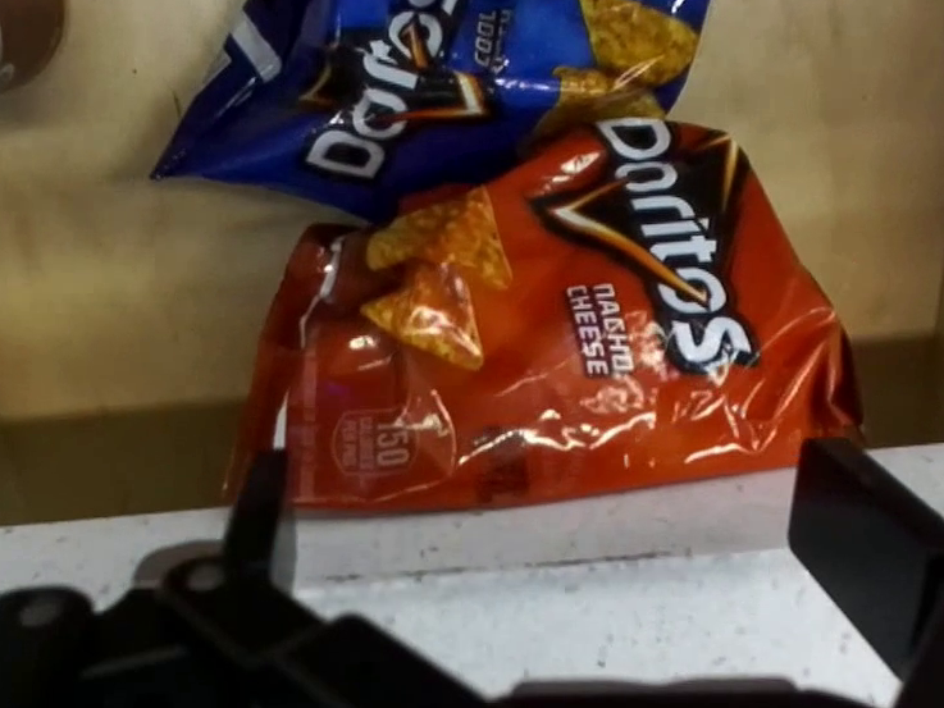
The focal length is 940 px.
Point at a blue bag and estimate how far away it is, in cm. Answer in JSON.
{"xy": [437, 41], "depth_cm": 24.6}
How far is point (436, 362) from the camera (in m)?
0.22
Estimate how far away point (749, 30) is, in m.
0.29
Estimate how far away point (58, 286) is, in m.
0.33
